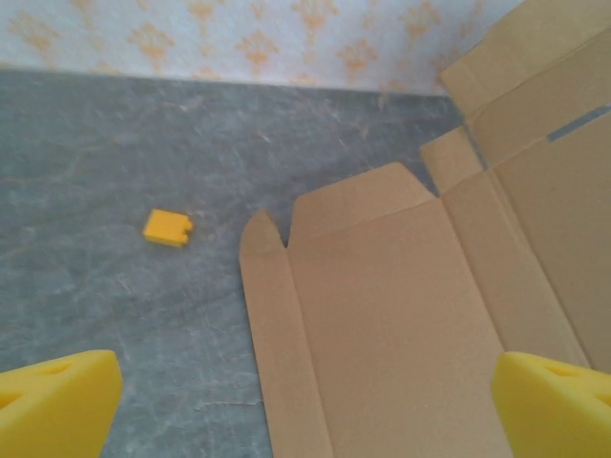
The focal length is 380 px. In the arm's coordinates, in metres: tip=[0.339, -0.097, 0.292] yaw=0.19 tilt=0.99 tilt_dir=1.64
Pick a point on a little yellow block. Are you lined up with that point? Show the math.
Little yellow block: pixel (167, 228)
Going straight down, the gripper lands at: (252, 424)
Gap right in the picture ~ -0.102 m
Gap up in the picture ~ 0.181 m
Picture right, in the arm's axes = (cos(yaw), sin(yaw)) = (cos(0.19), sin(0.19)) = (0.982, 0.189)
Picture up, in the arm's axes = (-sin(yaw), cos(yaw)) = (-0.189, 0.982)
Move = gap right * picture right + gap up * picture up = -0.102 * (0.982, 0.189) + 0.181 * (-0.189, 0.982) = (-0.134, 0.158) m
Goal = tip + move = (0.339, -0.097) + (-0.134, 0.158) = (0.205, 0.061) m
Length of the move = sqrt((-0.134)**2 + 0.158**2) = 0.207 m
Lined up (within 0.02 m)? 0.207 >= 0.02, so no
